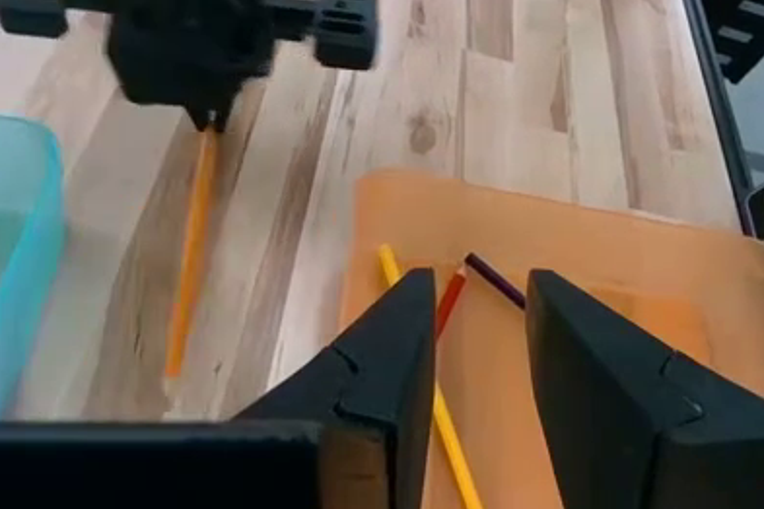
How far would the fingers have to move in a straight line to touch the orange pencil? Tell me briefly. Estimated at 27.5 centimeters.
